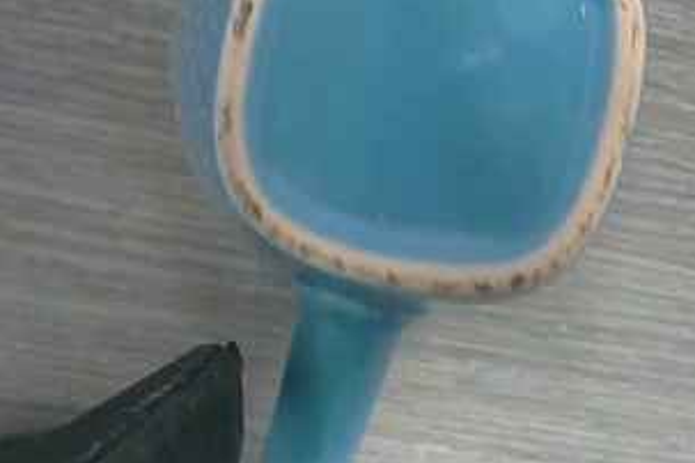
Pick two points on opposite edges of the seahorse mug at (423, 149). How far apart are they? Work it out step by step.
Physical size ~ 5.3 cm
Edge pixels: (218, 199), (635, 99)
Size in pixels = sqrt((635 - 218)**2 + (199 - 99)**2) = 429 px
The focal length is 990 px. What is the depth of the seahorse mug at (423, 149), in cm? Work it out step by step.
Distance from the camera = focal length * physical size / size in pixels = 990 * 5.3 / 429 = 12.2 cm
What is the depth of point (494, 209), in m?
0.12
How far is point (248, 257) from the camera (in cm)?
21.9
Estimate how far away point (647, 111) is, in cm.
22.7
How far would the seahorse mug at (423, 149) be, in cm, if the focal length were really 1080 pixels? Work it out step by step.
Distance from the camera = focal length * physical size / size in pixels = 1080 * 5.3 / 429 = 13.3 cm
